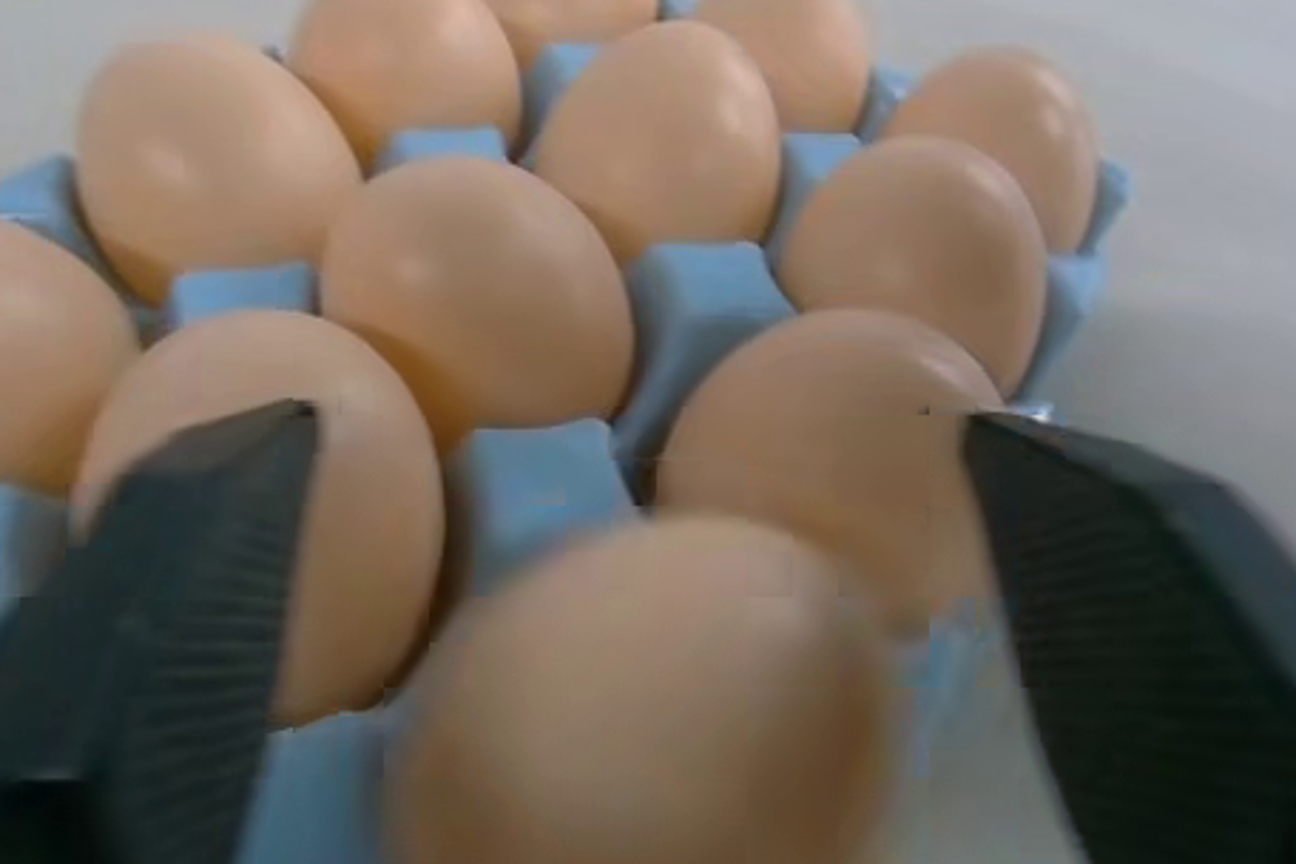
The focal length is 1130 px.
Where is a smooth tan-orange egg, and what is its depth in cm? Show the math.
Pixel: (663, 140)
Edges: (591, 61), (761, 237)
Size in pixels = sqrt((761 - 591)^2 + (237 - 61)^2) = 245 px
Real size ≈ 3.9 cm
Distance from the camera = focal length * real size / size in pixels = 1130 * 3.9 / 245 = 18.0 cm
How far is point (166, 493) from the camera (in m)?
0.078
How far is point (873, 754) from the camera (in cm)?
9.2
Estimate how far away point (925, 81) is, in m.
0.197
